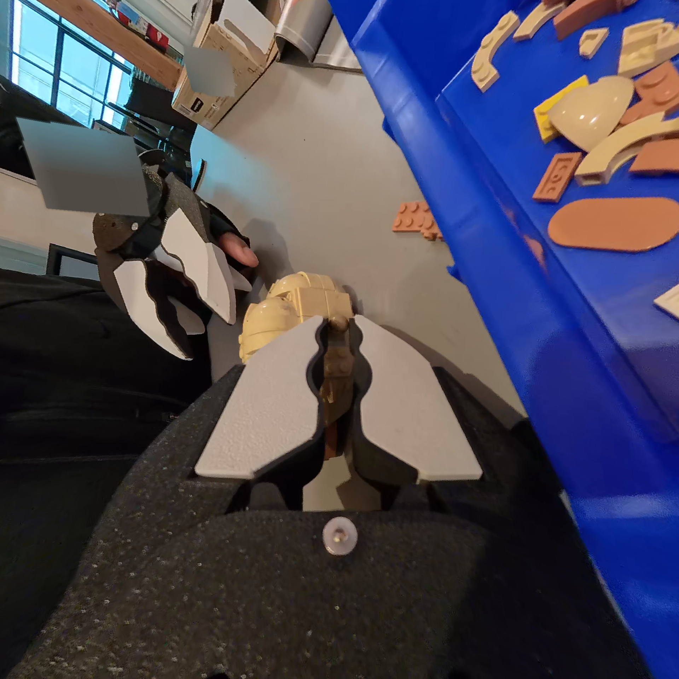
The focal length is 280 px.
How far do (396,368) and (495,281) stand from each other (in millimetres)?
40

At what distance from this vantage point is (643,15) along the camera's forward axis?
96 mm

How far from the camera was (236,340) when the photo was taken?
1.000ft

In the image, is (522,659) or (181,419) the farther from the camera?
(181,419)

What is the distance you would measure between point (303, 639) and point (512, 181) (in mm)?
155

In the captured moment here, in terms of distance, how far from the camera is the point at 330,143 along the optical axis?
0.24m

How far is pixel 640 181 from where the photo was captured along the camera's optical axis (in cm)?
9.0

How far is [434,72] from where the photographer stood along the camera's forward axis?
0.15m

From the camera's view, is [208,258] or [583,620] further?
[208,258]

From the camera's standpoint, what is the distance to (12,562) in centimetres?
18.2

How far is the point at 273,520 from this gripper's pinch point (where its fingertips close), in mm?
103

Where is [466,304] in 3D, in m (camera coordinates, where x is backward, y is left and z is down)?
(-0.126, -0.056, -0.016)

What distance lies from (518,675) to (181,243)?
0.23 meters

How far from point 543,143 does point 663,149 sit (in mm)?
40

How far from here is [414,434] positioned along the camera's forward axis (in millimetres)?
72

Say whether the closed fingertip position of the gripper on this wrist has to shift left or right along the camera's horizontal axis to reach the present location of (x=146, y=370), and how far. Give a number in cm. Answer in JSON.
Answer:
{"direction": "left", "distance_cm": 20.9}

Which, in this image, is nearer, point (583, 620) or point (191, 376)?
point (583, 620)

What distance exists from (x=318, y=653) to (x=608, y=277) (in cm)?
12.1

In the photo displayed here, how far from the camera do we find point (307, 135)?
0.891 ft

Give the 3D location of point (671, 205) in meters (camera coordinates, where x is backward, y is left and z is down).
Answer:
(-0.082, -0.095, -0.038)

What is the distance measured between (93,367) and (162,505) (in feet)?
0.99

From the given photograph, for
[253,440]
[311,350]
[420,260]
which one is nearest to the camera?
[253,440]

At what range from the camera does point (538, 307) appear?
61 millimetres

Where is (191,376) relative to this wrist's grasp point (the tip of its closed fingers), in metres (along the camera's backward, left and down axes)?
(-0.196, 0.177, 0.054)

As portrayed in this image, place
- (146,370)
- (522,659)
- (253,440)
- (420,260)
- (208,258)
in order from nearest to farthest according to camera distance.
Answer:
(522,659) → (253,440) → (420,260) → (208,258) → (146,370)

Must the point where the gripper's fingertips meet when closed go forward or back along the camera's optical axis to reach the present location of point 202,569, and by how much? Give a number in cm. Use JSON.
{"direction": "back", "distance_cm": 9.9}

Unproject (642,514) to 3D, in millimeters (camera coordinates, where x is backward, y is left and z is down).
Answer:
(-45, -47, 27)
